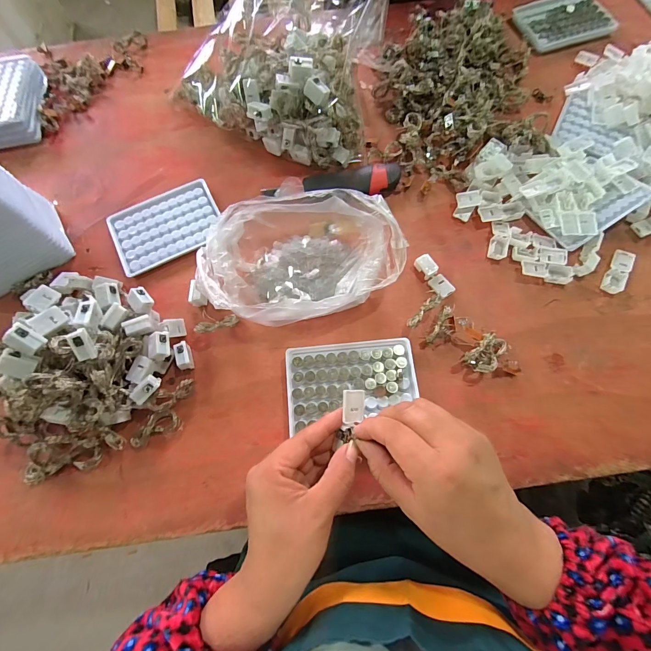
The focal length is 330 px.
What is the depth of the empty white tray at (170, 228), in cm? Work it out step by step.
Endpoints: (116, 250), (217, 207)
Real span: about 13.9 cm
Apparent span = sqrt((217 - 116)^2 + (250 - 207)^2) = 110 px
Depth = focal length * real span / apparent span = 330 * 13.9 / 110 = 41.7 cm
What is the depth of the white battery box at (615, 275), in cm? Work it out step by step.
Endpoints: (626, 251), (609, 294)
Real span: about 5.3 cm
Apparent span = sqrt((626 - 609)^2 + (294 - 251)^2) = 46 px
Depth = focal length * real span / apparent span = 330 * 5.3 / 46 = 38.0 cm
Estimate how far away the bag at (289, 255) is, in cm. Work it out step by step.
Endpoints: (200, 290), (393, 215)
Real span: about 22.7 cm
Apparent span = sqrt((393 - 200)^2 + (290 - 215)^2) = 207 px
Depth = focal length * real span / apparent span = 330 * 22.7 / 207 = 36.2 cm
